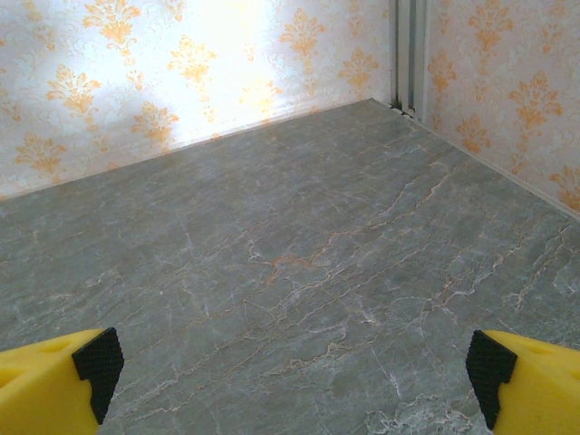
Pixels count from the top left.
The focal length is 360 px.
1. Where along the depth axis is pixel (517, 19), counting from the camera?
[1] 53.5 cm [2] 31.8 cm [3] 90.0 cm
[2] 31.8 cm
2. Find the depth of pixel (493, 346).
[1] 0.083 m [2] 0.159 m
[1] 0.083 m
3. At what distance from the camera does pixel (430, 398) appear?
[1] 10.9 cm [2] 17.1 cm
[2] 17.1 cm
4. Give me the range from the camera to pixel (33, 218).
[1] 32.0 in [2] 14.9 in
[2] 14.9 in
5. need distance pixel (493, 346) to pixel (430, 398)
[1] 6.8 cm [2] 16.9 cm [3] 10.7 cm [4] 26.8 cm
[3] 10.7 cm
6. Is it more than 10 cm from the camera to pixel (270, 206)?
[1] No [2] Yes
[2] Yes
